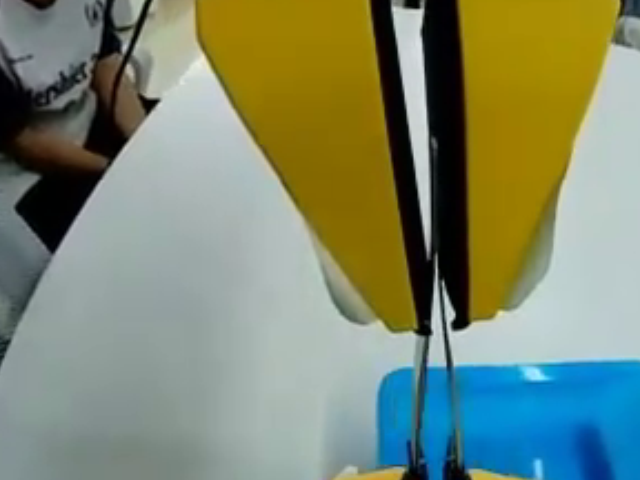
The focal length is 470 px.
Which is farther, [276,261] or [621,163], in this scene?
[621,163]

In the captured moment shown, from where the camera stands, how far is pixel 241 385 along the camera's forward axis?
0.228 meters

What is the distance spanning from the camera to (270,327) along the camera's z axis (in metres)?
0.253

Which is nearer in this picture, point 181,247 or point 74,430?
point 74,430

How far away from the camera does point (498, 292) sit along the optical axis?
57mm

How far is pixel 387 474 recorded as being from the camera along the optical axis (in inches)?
3.88

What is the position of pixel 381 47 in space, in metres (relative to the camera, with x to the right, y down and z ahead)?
(0.006, -0.022, 0.051)

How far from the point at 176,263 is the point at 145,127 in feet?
0.617

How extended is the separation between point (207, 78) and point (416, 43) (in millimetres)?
264

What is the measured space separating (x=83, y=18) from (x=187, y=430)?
79.4 centimetres

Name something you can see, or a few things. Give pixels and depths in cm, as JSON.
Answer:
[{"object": "blue container", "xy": [616, 452], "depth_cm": 17.1}]

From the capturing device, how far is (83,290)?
27.8 cm

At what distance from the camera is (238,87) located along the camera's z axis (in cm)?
5.2

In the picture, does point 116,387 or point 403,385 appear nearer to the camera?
point 403,385

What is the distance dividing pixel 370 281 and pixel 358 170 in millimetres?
14

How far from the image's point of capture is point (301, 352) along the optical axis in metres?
0.240

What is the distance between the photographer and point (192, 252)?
0.975 feet

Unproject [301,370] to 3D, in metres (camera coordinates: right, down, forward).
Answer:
(-0.011, 0.065, 0.233)
